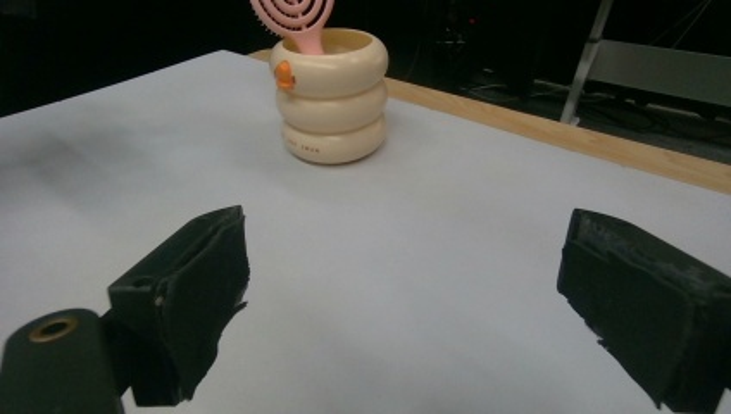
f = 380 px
Q1. Please determine how far apart the spot at (566, 150) and the spot at (426, 318) are. (in mm)
A1. Around 244 mm

Q2. Tell me the distance between the camera and the spot at (306, 306). (in mm)
A2. Around 230 mm

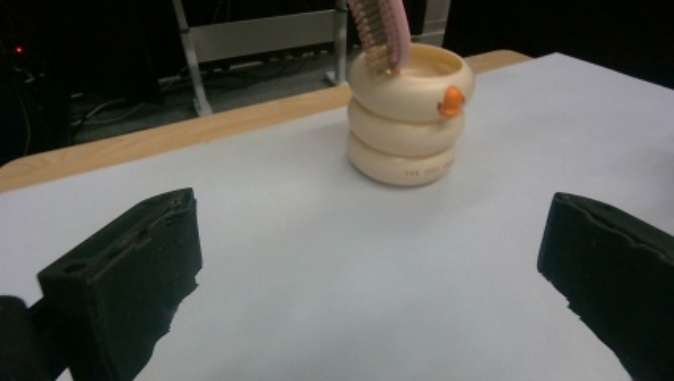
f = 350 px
Q3. Please determine how far apart the spot at (461, 200) and the spot at (188, 127) are. (in mm)
A3. Around 324 mm

Q4. Tell me the distance between the camera and the spot at (352, 257). (in mm)
A4. Around 249 mm

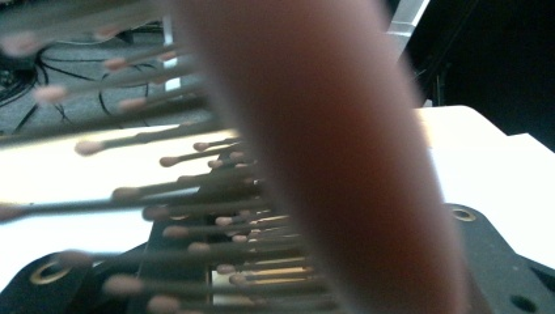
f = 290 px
Q5. Please determine how far apart the spot at (67, 156) and the spot at (110, 51) are. (in mm)
A5. Around 1429 mm

Q6. Tell me the distance between the camera and the spot at (110, 51). (in mm)
A6. Around 1412 mm

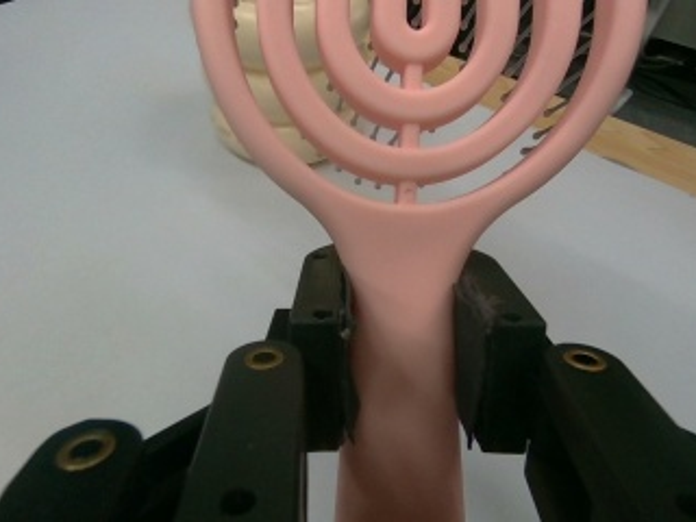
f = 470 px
Q7. Please determine how far apart the spot at (116, 314) and the spot at (349, 333) are. (in mm)
A7. Around 187 mm

Q8. Tell me the distance between the camera and the spot at (25, 96). (in mm)
A8. Around 350 mm

